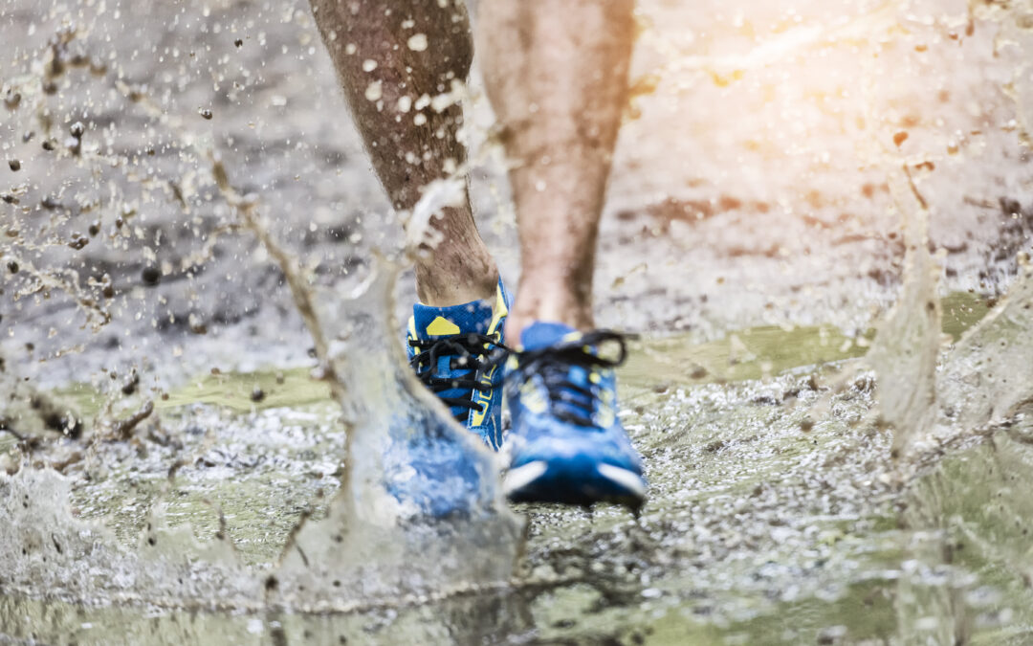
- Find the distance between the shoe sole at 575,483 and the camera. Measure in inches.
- ~42.4 in.
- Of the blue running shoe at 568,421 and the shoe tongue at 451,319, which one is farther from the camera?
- The shoe tongue.
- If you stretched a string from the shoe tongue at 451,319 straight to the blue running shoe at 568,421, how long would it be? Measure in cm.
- ~34.7 cm.
